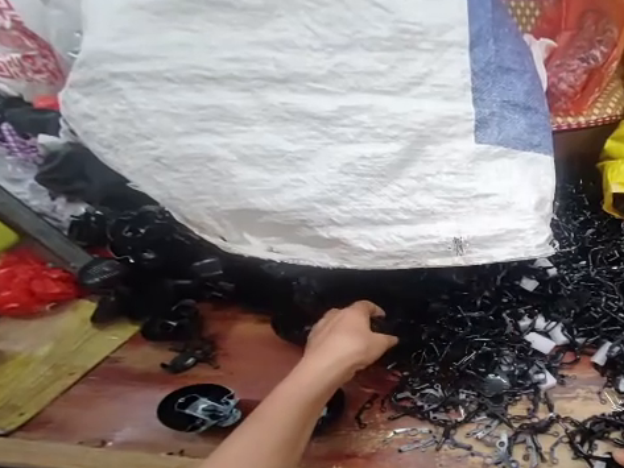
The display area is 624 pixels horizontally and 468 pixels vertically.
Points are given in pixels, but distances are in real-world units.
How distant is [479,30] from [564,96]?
152mm

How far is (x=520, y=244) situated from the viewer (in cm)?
34.6

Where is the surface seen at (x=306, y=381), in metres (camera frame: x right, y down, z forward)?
(-0.009, 0.128, 0.302)

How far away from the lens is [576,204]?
0.474 metres

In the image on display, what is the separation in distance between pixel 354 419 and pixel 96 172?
448 mm

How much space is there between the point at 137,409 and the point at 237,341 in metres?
0.105

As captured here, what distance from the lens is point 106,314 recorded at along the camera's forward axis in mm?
572

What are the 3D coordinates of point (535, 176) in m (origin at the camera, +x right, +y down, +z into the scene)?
(0.196, -0.083, 0.382)

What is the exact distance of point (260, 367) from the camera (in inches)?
18.37

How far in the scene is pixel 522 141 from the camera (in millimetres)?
391

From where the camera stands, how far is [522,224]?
354 millimetres

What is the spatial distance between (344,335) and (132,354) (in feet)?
0.863

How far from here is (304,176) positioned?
1.328 feet

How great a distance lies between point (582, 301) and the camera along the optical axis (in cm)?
34.4

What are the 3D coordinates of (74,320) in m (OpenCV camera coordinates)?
(-0.218, 0.124, 0.581)

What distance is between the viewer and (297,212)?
0.401 metres
